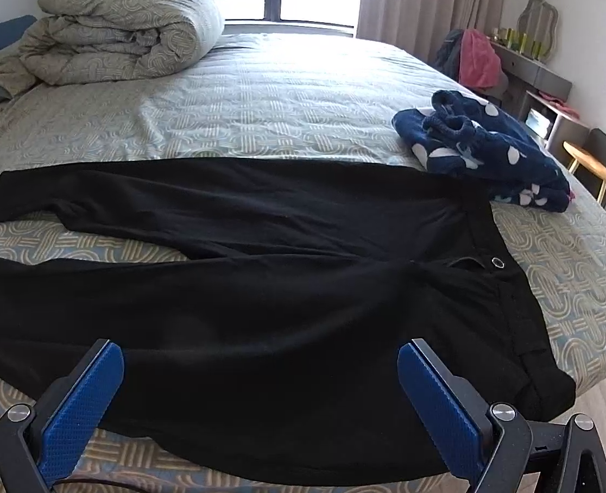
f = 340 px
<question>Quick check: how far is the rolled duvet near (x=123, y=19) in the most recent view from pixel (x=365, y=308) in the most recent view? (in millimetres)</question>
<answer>939 millimetres</answer>
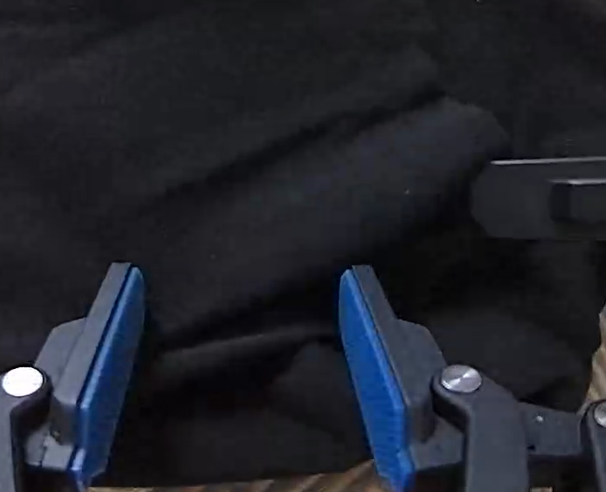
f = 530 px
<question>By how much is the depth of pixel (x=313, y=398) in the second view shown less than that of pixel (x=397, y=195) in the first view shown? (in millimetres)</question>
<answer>290 millimetres</answer>
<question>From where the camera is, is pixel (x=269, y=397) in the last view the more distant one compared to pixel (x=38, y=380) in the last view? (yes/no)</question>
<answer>yes</answer>
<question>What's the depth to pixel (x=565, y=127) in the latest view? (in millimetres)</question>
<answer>174 millimetres</answer>
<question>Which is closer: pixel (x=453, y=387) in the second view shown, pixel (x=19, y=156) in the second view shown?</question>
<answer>pixel (x=453, y=387) in the second view shown</answer>
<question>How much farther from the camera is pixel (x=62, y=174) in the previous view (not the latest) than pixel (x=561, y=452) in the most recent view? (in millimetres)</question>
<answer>329 millimetres</answer>
